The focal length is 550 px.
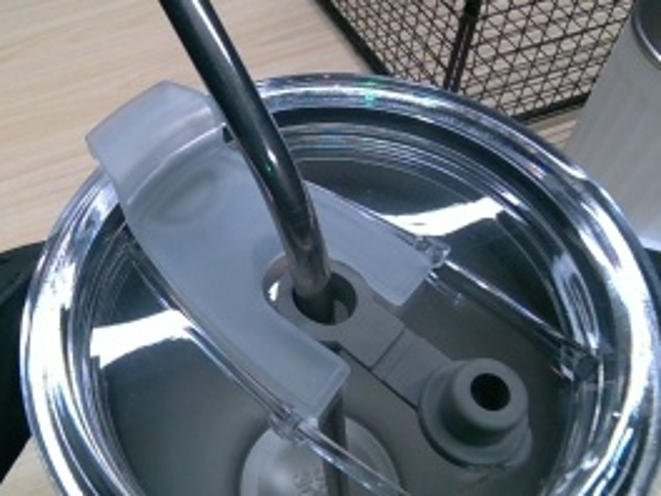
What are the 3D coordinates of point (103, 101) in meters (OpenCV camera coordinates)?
(-0.145, -0.094, 0.333)

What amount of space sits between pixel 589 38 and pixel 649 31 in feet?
0.481

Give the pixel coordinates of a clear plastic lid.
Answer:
[351, 309]

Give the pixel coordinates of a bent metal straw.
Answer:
[239,93]

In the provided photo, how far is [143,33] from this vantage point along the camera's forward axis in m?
0.374

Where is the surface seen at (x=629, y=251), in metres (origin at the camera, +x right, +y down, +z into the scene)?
(0.043, 0.000, 0.083)

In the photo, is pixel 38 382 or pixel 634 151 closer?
pixel 38 382

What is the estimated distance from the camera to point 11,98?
1.098ft

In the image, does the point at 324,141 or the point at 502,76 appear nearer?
the point at 324,141

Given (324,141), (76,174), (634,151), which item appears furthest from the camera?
(76,174)

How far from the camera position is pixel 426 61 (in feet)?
1.168

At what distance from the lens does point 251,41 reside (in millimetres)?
371

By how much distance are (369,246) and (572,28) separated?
0.370m

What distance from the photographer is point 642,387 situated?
0.074 meters

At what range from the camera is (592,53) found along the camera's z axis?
1.180 feet

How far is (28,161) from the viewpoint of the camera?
0.303 m

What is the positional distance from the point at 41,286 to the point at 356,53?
324mm

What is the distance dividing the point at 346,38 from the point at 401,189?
0.993 feet

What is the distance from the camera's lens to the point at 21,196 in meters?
0.289
